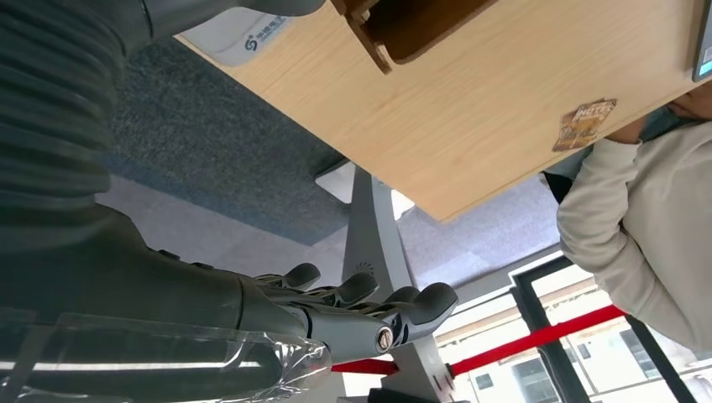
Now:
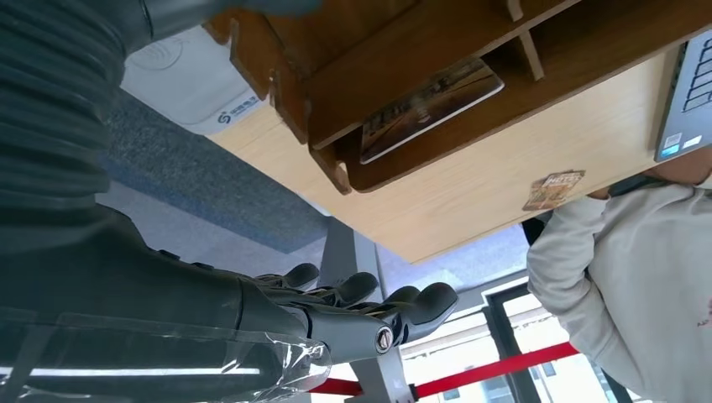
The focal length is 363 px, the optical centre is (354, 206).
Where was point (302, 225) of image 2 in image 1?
[323, 215]
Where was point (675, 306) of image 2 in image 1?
out of view
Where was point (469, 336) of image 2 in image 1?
[500, 320]
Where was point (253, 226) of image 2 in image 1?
[275, 219]
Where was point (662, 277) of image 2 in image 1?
[706, 221]
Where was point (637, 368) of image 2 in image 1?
[685, 318]
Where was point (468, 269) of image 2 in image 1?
[493, 249]
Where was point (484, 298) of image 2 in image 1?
[511, 278]
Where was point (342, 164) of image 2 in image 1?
[381, 45]
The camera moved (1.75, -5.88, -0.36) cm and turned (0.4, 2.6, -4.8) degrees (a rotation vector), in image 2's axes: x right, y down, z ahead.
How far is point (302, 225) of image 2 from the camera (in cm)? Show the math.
Match in image 1: (323, 215)
Lens distortion: small
Without the rotation = (323, 215) rotated by (-0.4, -2.6, 4.8) degrees = (306, 214)
Disparity in y = 214 − 225 = -11 px
Pixels from centre = 214 − 206 = 8 px
Depth = (focal length × move down − pixels from centre × move ahead) / disparity = (363 × (-5.88) − 8 × (-0.36)) / (-11) = (-2134.44 − (-2.88)) / (-11) = -2131.56 / (-11) = 193.8 cm
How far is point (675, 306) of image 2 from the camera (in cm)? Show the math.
Match in image 1: out of view, so can't triangulate
Depth ≈ 75.6 cm
